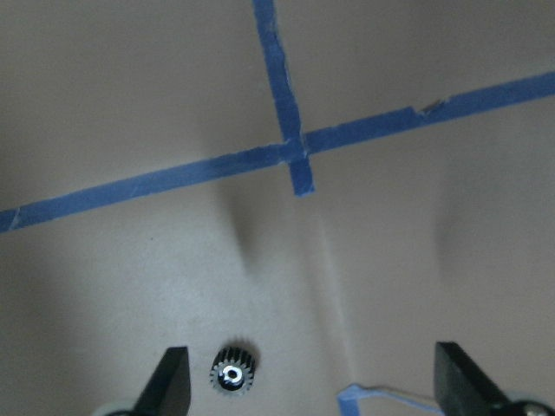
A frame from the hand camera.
Could you tell me whether the small dark toothed bearing gear at (231, 373) would fit into a gap 0.4 inches wide? Return a boolean.

False

Along the viewing direction, how far away is the small dark toothed bearing gear at (231, 373)? Tell me briefly.

Maybe 8.0 inches.

